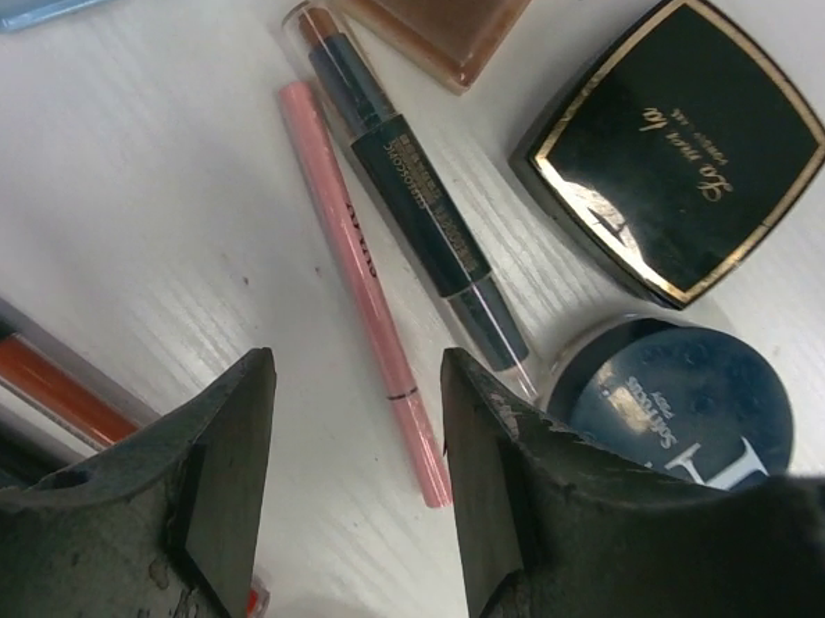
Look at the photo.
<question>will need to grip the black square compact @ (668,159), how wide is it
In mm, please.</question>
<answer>68 mm</answer>
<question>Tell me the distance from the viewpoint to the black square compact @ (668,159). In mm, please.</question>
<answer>157 mm</answer>
